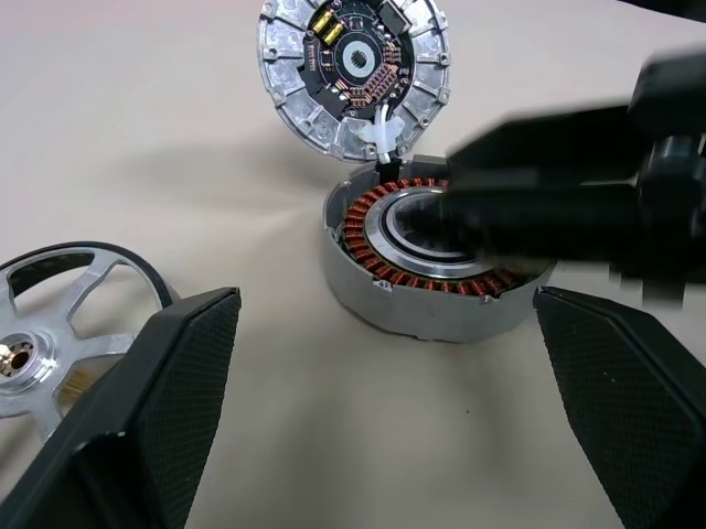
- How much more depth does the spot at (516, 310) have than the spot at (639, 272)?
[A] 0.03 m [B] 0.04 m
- B
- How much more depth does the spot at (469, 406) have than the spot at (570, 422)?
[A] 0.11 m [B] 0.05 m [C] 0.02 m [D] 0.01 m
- B
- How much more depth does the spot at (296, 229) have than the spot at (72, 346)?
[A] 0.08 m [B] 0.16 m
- A
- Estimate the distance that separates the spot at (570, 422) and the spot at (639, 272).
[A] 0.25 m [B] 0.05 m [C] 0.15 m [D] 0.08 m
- B
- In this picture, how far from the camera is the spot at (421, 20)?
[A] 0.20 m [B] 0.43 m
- A
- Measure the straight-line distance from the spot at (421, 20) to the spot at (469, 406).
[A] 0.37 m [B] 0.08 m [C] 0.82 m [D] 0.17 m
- D
